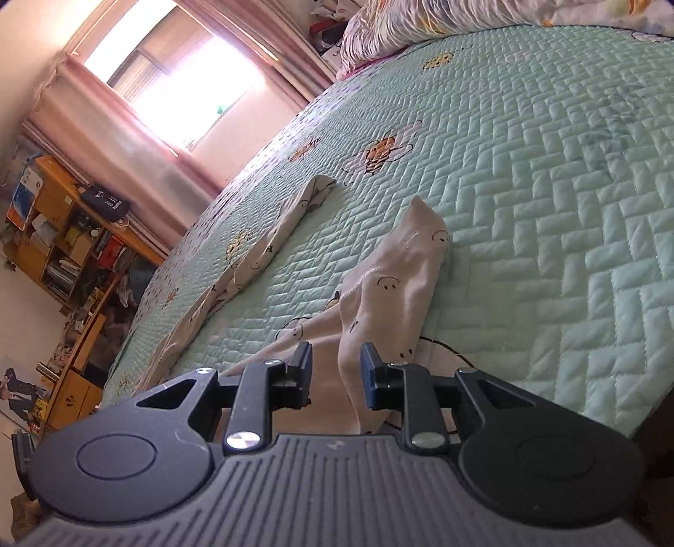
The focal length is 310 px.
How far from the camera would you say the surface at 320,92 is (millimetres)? I'd estimate 2195 mm.
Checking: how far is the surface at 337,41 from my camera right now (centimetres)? Roughly 182.1 cm from the viewpoint.
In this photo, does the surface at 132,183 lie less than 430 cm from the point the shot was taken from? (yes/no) yes
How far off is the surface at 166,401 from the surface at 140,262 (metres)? About 2.615 m apart.
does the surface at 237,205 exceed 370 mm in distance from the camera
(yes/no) yes
